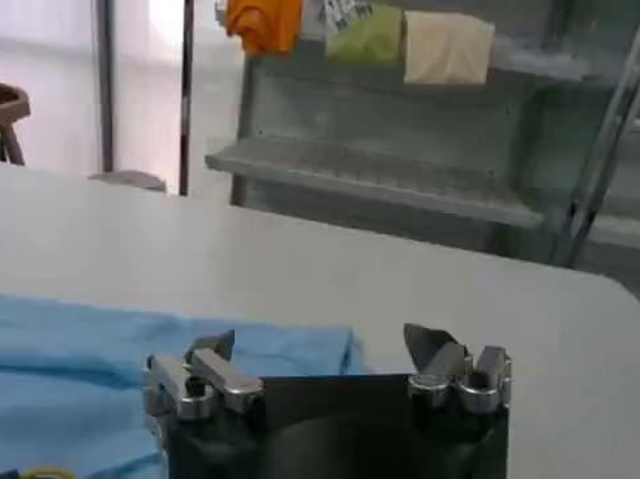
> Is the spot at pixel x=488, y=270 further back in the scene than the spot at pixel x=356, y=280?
yes
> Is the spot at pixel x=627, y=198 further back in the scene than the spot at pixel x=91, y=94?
no
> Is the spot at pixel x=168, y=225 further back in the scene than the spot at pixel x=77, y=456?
yes
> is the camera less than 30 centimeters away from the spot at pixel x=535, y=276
no
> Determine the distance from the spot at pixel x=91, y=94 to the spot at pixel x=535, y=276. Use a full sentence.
In the real scene, the spot at pixel x=91, y=94 and the spot at pixel x=535, y=276 are separated by 191.2 centimeters, point to point.
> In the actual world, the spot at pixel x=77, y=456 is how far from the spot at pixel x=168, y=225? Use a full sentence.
The straight-line distance between the spot at pixel x=77, y=456 and the spot at pixel x=168, y=225 is 35.3 centimeters.
